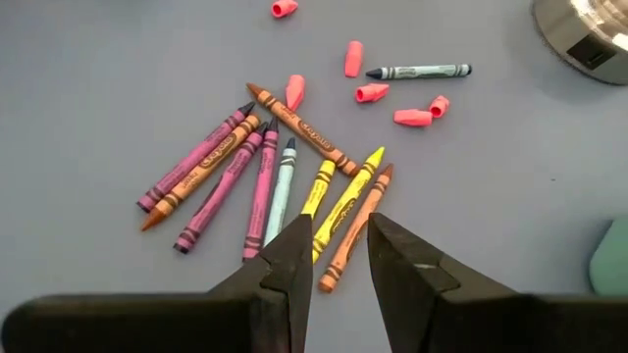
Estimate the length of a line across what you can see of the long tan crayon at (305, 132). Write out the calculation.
Actual size ≈ 9.3 cm
Opposite edges: (246, 83), (356, 173)
Apparent size = √((356 − 246)² + (173 − 83)²) = 142 px
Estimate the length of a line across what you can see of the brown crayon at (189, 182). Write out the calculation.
Actual size ≈ 9.1 cm
Opposite edges: (142, 230), (256, 116)
Apparent size = √((256 − 142)² + (230 − 116)²) = 161 px
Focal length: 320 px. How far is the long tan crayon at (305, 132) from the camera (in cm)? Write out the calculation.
Distance from the camera = focal length × actual size / apparent size = 320 × 9.3 / 142 = 21.0 cm
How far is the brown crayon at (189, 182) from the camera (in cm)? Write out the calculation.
Distance from the camera = focal length × actual size / apparent size = 320 × 9.1 / 161 = 18.1 cm
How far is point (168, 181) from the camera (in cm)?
17.4
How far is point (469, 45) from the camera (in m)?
0.28
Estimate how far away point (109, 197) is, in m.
0.17
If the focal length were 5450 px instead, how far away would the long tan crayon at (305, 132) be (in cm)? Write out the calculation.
Distance from the camera = focal length × actual size / apparent size = 5450 × 9.3 / 142 = 356.9 cm
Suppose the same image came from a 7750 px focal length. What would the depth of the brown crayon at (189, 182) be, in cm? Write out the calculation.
Distance from the camera = focal length × actual size / apparent size = 7750 × 9.1 / 161 = 438.0 cm
